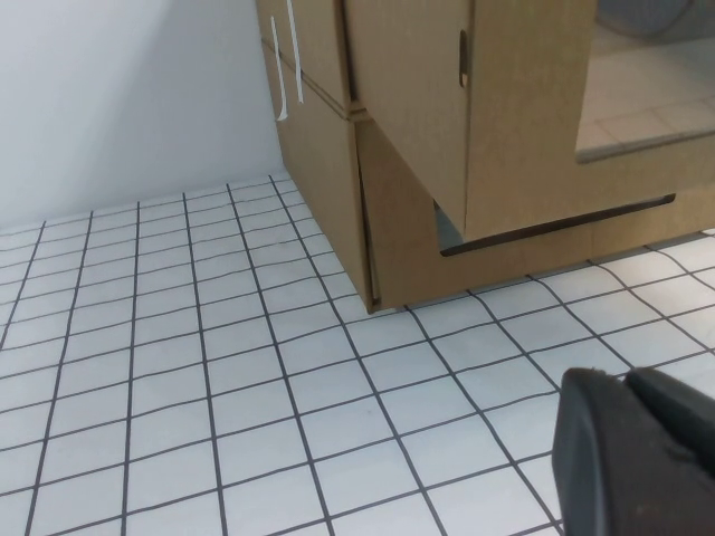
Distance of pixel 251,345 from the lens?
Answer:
45.6 cm
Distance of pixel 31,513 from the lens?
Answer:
34.6 cm
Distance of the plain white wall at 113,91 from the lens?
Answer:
67.3 cm
